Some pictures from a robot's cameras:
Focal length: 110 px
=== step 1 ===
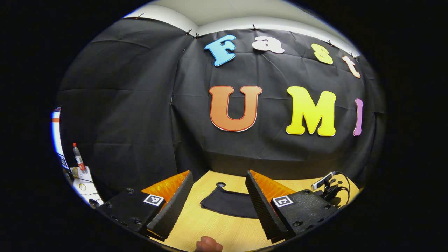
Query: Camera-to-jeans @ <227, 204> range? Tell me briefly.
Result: Looks like 44.2 centimeters.
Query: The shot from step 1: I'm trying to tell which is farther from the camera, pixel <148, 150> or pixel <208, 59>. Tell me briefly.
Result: It's pixel <208, 59>.
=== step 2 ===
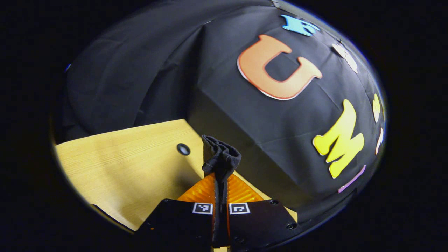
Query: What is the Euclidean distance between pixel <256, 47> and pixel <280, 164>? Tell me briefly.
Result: I get 59.8 centimeters.
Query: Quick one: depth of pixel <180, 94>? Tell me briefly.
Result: Roughly 48.6 centimeters from the viewpoint.
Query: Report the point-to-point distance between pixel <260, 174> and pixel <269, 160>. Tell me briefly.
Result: ~10.7 centimeters
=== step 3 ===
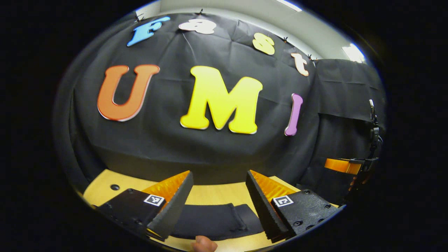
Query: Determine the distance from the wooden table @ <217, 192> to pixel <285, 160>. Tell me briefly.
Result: Roughly 47.6 centimeters.
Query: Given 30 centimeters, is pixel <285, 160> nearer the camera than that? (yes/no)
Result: No.
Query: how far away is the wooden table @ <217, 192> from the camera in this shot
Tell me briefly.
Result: Somewhere near 52.6 centimeters.
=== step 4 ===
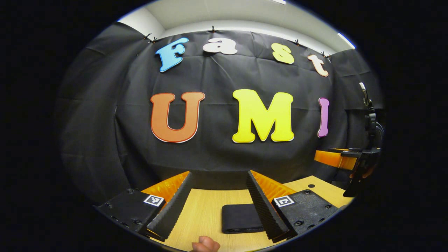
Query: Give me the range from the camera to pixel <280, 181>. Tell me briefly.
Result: Estimated at 59.6 centimeters.
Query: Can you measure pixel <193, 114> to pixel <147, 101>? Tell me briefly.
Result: Looks like 32.0 centimeters.
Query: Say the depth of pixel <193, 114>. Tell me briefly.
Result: 57.6 centimeters, roughly.
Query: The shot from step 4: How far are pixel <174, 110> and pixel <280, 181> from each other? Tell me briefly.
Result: Just about 82.7 centimeters.
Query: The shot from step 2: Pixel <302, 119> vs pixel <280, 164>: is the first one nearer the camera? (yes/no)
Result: Yes.
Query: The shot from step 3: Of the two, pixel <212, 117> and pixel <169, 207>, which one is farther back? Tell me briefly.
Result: Pixel <212, 117> lies farther out.
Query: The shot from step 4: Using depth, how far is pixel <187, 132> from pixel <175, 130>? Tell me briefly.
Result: They're about 6.9 centimeters apart.
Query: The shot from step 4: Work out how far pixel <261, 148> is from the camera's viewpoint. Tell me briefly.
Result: Depth: 59.4 centimeters.
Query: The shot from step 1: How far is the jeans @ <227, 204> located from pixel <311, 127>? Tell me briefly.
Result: I'd say 68.8 centimeters.
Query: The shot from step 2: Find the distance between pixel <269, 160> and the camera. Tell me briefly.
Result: It's about 45.1 centimeters away.
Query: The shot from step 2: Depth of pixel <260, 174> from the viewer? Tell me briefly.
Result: 49.0 centimeters.
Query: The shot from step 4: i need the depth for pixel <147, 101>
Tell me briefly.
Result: Maybe 55.0 centimeters.
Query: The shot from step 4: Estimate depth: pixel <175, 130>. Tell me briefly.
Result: 57.0 centimeters, roughly.
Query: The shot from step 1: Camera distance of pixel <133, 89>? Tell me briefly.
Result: Estimated at 49.0 centimeters.
